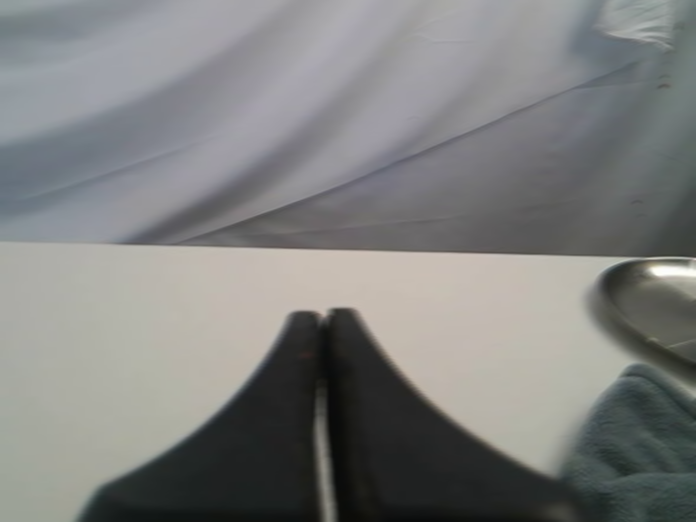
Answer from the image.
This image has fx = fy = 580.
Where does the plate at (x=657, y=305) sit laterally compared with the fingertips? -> Right: 24.6 centimeters
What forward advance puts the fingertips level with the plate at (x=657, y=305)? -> Approx. 28.0 centimeters
